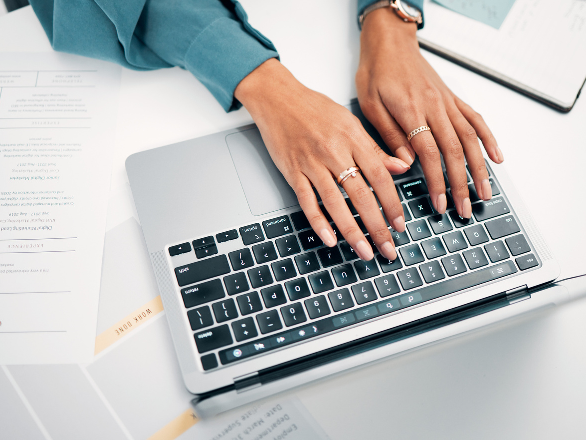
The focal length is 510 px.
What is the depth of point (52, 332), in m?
0.368
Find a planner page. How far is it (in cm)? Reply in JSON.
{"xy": [511, 23], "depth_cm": 50.3}
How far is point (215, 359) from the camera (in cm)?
35.7
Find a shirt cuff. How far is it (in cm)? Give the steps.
Position in the image: (225, 59)
Edges: (212, 95), (239, 20)
Size in pixels = sqrt((239 - 212)^2 + (95 - 20)^2) = 80 px
Real size: about 7.1 cm
Distance = focal length * real size / size in pixels = 510 * 7.1 / 80 = 45.3 cm
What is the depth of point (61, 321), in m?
0.372
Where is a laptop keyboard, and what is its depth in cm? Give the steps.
Position in the image: (333, 280)
Edges: (184, 305), (523, 232)
Size in pixels = sqrt((523 - 184)^2 + (305 - 232)^2) = 347 px
Real size: about 26.3 cm
Distance = focal length * real size / size in pixels = 510 * 26.3 / 347 = 38.7 cm
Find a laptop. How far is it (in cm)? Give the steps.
Position in the image: (306, 284)
Edges: (151, 259), (559, 294)
Size in pixels = sqrt((559 - 151)^2 + (294 - 259)^2) = 409 px
Real size: about 31.3 cm
Distance = focal length * real size / size in pixels = 510 * 31.3 / 409 = 39.0 cm
